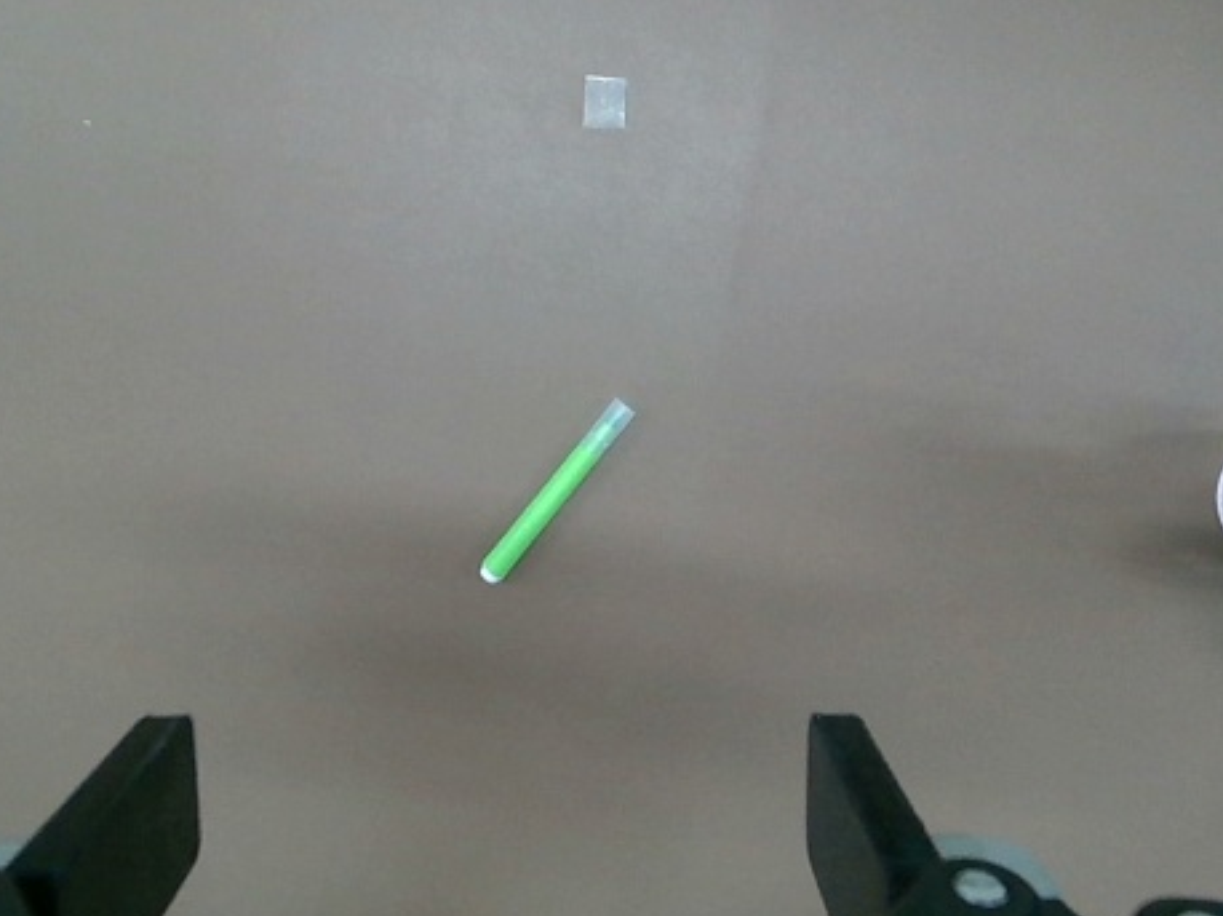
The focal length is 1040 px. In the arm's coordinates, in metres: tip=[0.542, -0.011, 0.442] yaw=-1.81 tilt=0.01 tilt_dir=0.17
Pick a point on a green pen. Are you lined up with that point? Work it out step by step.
Green pen: pixel (618, 415)
Spot straight below the gripper: (557, 393)
Gap right in the picture ≈ 0.036 m
Gap up in the picture ≈ -0.013 m
Picture right, in the arm's axes = (cos(yaw), sin(yaw)) = (cos(-1.81), sin(-1.81)) = (-0.237, -0.972)
Picture up, in the arm's axes = (-sin(yaw), cos(yaw)) = (0.972, -0.237)
Move = gap right × picture right + gap up × picture up = 0.036 × (-0.237, -0.972) + (-0.013) × (0.972, -0.237) = (-0.021, -0.032) m
Target = tip + move = (0.542, -0.011) + (-0.021, -0.032) = (0.521, -0.043) m
Distance to move = √((-0.021)² + (-0.032)²) = 0.038 m
Lined up (within 0.02 m)? 0.038 ≥ 0.02, so no
